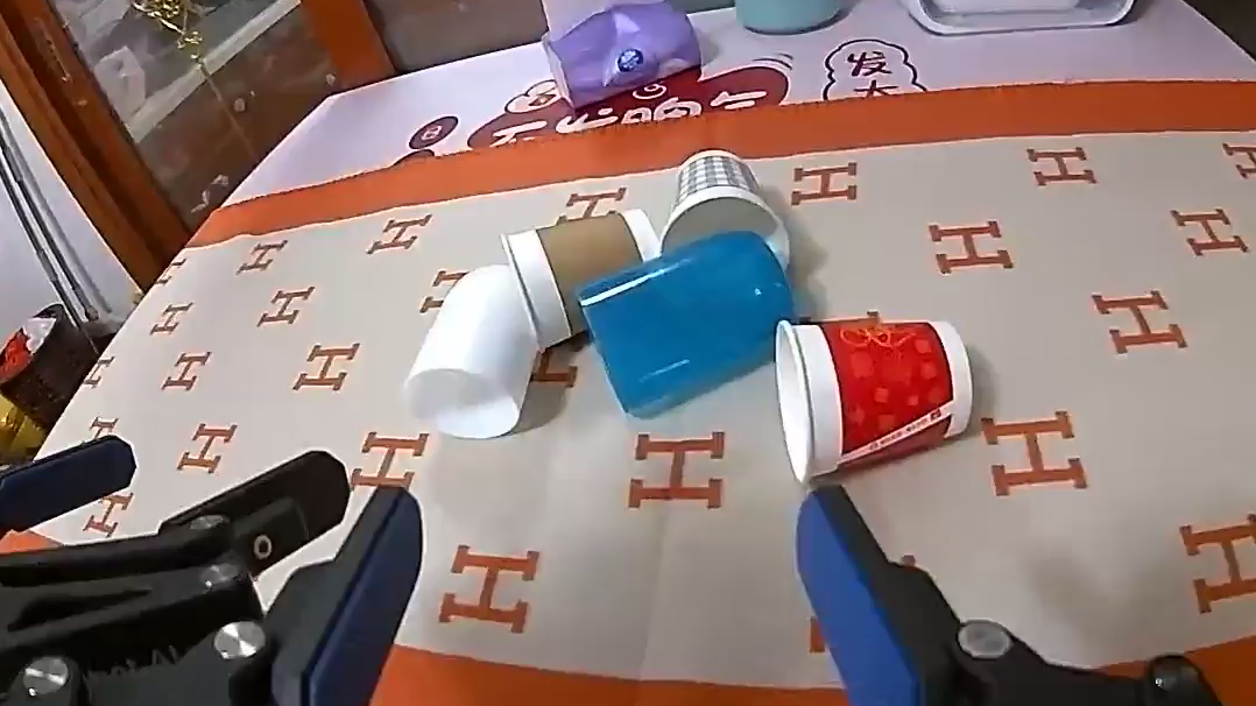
Suppose you skip the blue plastic cup at column 686, row 320 except when it is farther from the camera than the purple tissue pack at column 621, row 47. Do you skip the blue plastic cup at column 686, row 320?
A: no B: yes
-> B
Going from the bottom of the image toward the top, which do you get to later: the purple tissue pack at column 621, row 47 or the blue plastic cup at column 686, row 320?
A: the blue plastic cup B: the purple tissue pack
-> B
Suppose a depth sensor read the blue plastic cup at column 686, row 320 as exactly as far away as the purple tissue pack at column 621, row 47, and the reading for the purple tissue pack at column 621, row 47 was accurate. Was the reading for the blue plastic cup at column 686, row 320 too high or too low?
A: too low B: too high
-> B
